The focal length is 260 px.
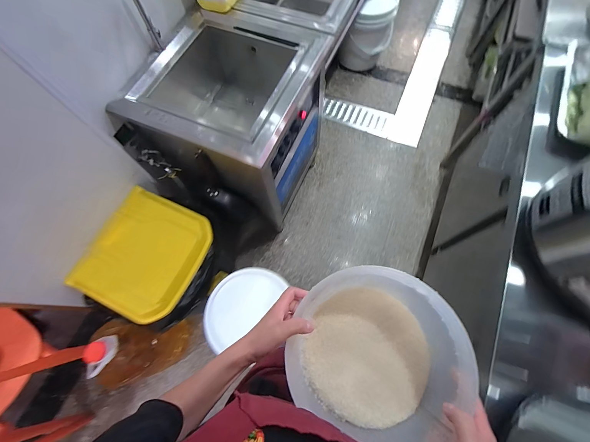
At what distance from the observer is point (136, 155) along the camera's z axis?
40.36 inches

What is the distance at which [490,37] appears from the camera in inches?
67.76

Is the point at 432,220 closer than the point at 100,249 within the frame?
No

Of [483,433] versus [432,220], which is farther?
[432,220]

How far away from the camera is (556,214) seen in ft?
1.816

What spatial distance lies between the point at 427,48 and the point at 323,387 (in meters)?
2.321

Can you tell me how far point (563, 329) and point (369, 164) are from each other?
121.9cm

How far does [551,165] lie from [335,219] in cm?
93.7

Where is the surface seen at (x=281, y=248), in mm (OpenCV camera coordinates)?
(-78, 155, 1497)

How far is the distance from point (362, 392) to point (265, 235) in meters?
1.104

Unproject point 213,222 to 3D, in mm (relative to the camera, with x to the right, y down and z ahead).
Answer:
(-353, 8, 1139)

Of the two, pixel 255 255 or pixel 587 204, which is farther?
pixel 255 255

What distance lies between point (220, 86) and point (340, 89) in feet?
3.253

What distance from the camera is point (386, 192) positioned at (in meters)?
1.587

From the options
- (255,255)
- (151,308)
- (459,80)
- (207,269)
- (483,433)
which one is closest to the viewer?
(483,433)

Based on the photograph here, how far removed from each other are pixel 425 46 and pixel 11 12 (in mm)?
2238

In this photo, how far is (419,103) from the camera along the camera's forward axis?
72.31 inches

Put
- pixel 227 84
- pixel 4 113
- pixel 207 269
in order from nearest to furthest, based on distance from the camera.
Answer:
pixel 4 113 < pixel 207 269 < pixel 227 84

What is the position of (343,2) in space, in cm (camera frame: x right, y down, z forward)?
(19.7, -88.0, 105.4)

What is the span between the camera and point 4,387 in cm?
88.9

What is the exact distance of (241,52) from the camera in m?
1.076

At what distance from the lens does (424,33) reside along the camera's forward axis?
2028 mm

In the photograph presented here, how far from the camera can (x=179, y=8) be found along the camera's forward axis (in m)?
0.970
